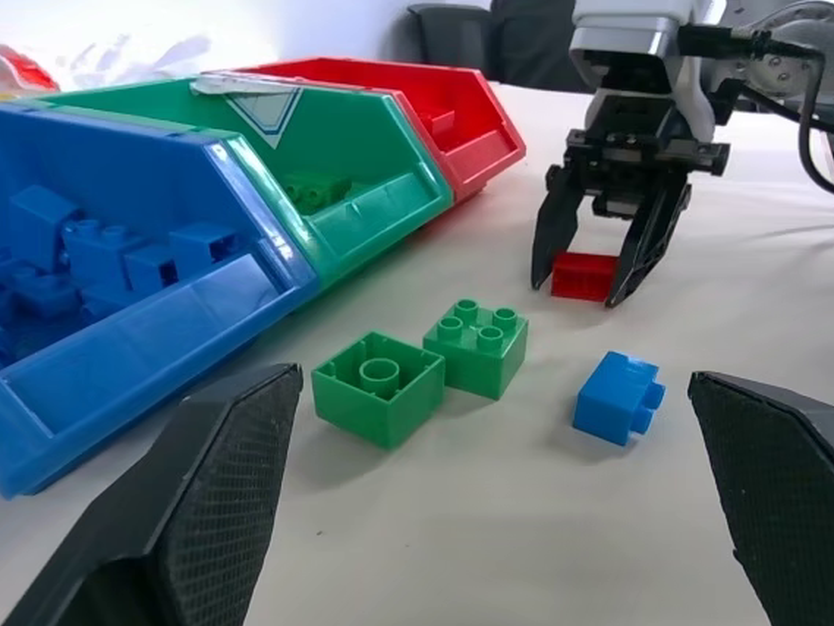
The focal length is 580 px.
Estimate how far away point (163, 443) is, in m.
0.070
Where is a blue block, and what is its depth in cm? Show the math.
Location: (622, 396)
Edge pixels: (585, 385), (654, 412)
Apparent size = √((654 − 585)² + (412 − 385)²) = 74 px
Real size ≈ 2.5 cm
Depth = focal length × real size ÷ apparent size = 580 × 2.5 ÷ 74 = 19.6 cm
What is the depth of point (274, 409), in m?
0.089
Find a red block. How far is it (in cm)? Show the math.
Location: (582, 276)
Edge pixels: (553, 272), (613, 279)
Apparent size = √((613 − 553)² + (279 − 272)²) = 60 px
Real size ≈ 2.8 cm
Depth = focal length × real size ÷ apparent size = 580 × 2.8 ÷ 60 = 27.1 cm
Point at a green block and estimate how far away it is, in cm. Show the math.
Location: (380, 386)
Edge pixels: (325, 362), (433, 411)
Apparent size = √((433 − 325)² + (411 − 362)²) = 119 px
Real size ≈ 4.0 cm
Depth = focal length × real size ÷ apparent size = 580 × 4.0 ÷ 119 = 19.5 cm
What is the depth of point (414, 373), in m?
0.203
